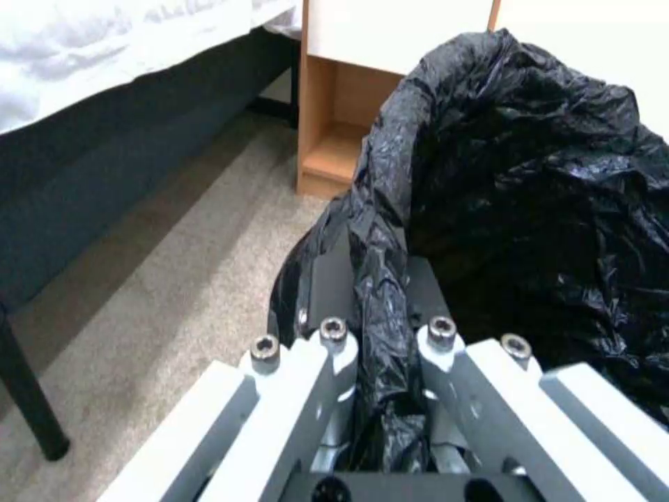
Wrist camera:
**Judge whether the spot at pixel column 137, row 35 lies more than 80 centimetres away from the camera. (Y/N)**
N

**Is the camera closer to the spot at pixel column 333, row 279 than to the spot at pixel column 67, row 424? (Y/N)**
Y

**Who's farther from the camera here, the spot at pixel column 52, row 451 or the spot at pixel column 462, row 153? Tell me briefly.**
The spot at pixel column 52, row 451 is deeper.

